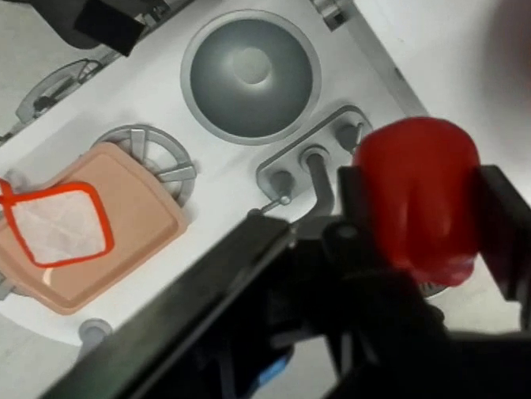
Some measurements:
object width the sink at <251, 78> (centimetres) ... 16
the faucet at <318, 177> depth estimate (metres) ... 0.66
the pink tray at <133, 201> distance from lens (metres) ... 0.70
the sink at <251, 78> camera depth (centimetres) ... 69
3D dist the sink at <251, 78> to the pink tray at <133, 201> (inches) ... 8
